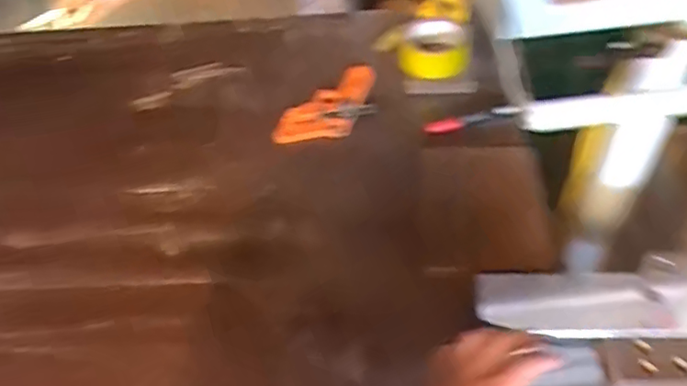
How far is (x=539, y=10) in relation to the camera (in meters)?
0.478

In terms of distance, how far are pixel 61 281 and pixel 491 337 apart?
51.7 cm

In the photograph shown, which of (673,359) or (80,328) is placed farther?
(80,328)

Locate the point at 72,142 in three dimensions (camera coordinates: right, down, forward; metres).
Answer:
(-0.484, -0.089, 1.031)

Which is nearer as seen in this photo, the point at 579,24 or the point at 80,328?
the point at 579,24

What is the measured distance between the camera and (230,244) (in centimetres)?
72.7

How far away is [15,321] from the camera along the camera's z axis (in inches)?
26.88

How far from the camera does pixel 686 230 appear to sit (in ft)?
3.833

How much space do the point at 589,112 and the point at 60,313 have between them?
2.004 ft

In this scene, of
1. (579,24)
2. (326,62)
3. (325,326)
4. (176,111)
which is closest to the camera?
(579,24)

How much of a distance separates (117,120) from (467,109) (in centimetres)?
57.3

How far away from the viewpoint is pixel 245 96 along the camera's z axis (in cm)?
100.0

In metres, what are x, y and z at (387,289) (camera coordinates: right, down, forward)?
(0.050, 0.109, 0.659)

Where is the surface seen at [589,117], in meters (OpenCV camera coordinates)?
(0.192, -0.059, 0.452)

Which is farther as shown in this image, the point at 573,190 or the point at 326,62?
the point at 326,62

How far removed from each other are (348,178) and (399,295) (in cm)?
20.9

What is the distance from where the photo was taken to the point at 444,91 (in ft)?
2.834

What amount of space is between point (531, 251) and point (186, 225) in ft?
1.404

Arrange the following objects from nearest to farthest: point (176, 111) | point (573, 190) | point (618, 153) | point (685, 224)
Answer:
point (618, 153), point (573, 190), point (176, 111), point (685, 224)

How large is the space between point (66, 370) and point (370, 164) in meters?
0.453

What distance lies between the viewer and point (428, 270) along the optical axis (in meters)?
0.667

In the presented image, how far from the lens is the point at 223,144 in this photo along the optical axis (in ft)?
3.097

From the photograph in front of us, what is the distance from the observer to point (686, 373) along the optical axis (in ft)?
1.794
